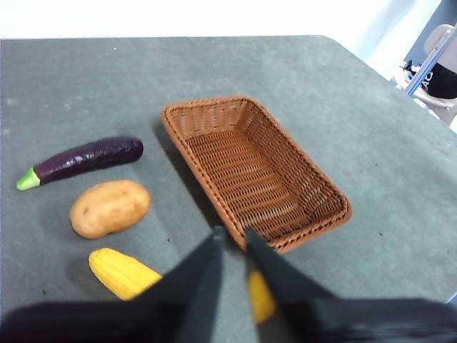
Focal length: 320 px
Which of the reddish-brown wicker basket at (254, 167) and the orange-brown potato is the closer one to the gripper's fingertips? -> The orange-brown potato
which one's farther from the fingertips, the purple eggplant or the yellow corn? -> The purple eggplant
